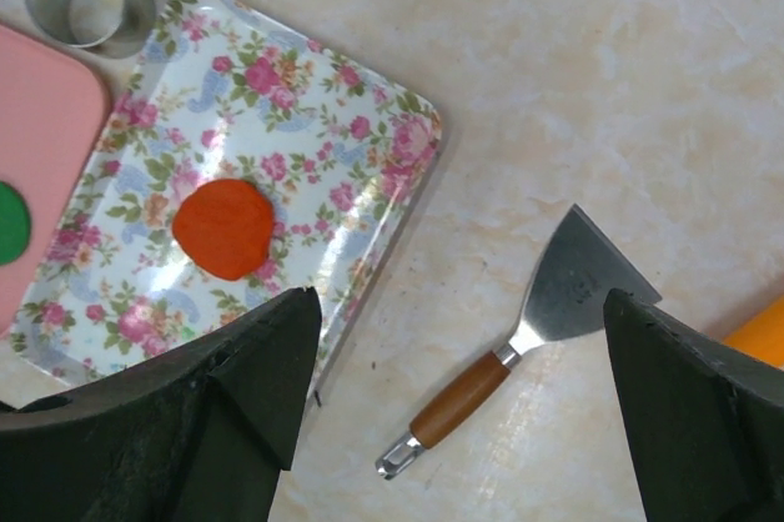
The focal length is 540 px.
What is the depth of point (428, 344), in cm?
38.5
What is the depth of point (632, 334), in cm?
12.4
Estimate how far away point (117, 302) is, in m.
0.39
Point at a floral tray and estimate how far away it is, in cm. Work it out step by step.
Position in the image: (245, 104)
Opposite edges: (89, 159), (362, 298)
Size in pixels = √((362 − 89)² + (298 − 159)²) = 306 px
Actual size ≈ 21.7 cm
Depth = focal length × actual size ÷ size in pixels = 540 × 21.7 ÷ 306 = 38.3 cm
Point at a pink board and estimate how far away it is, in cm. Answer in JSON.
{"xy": [25, 100], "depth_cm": 38.9}
